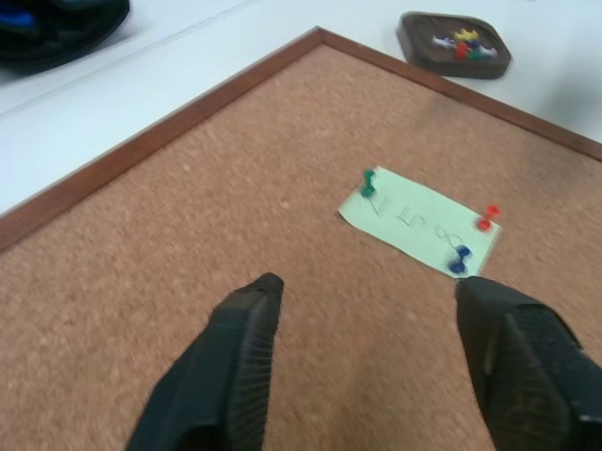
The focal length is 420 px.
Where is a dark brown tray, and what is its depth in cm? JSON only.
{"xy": [416, 31], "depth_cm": 35.9}
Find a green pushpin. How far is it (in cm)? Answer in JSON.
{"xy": [368, 189], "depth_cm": 22.7}
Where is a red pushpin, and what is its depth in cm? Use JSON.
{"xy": [485, 222], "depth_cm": 22.3}
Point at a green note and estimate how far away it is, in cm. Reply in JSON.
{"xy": [405, 213], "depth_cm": 22.3}
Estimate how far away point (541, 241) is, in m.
0.223
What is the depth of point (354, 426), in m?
0.153
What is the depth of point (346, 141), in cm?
25.7
